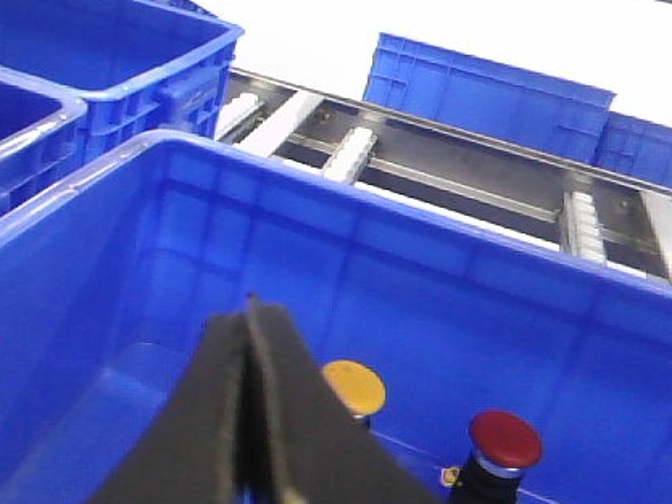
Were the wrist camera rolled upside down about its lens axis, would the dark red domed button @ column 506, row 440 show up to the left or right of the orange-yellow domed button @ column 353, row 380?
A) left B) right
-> A
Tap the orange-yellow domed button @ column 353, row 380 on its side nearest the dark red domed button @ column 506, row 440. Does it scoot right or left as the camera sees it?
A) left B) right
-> A
